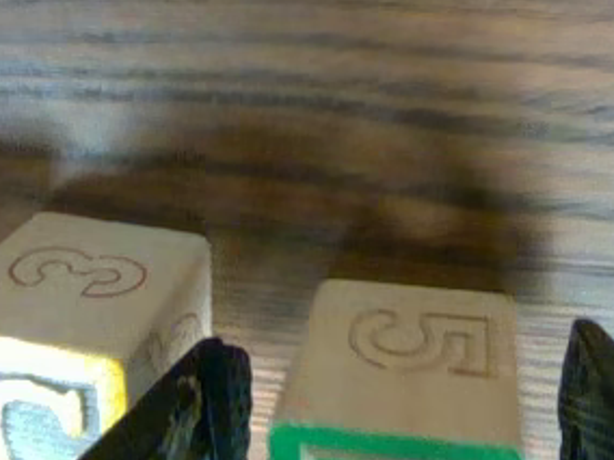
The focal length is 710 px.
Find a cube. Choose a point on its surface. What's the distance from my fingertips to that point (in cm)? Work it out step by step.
Where the fingertips would meet: pixel (373, 374), depth ≈ 9.5 cm
Cube: pixel (394, 439), depth ≈ 8.0 cm
Forward = object depth - fingertip depth = 8.0 - 9.5 = -1.5 cm
Right of the fingertips ≈ 0.3 cm
Down from the fingertips ≈ 0.2 cm
Distance = √(forward² + right² + down²) = √((-1.5)² + 0.3² + 0.2²) = 1.5 cm
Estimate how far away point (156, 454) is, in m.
0.068
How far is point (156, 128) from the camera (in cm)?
10.6
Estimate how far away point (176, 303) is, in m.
0.098
